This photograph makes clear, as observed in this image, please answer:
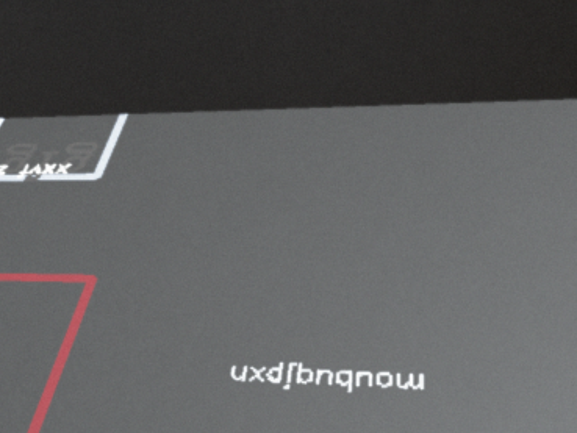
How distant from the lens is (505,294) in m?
0.230

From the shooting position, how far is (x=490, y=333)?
8.64 inches

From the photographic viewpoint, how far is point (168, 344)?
0.227 meters

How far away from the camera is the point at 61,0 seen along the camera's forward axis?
0.547 metres

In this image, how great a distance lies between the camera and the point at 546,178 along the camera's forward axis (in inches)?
10.45

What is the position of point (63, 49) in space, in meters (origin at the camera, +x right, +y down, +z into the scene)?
(-0.168, -0.125, 0.574)

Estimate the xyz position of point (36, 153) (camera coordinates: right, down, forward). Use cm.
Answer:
(-10.1, -2.5, 30.7)

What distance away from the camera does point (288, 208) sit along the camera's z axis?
0.267 m

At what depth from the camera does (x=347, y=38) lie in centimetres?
54.7

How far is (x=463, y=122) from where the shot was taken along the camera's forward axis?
0.293 m

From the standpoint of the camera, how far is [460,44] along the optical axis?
542 millimetres
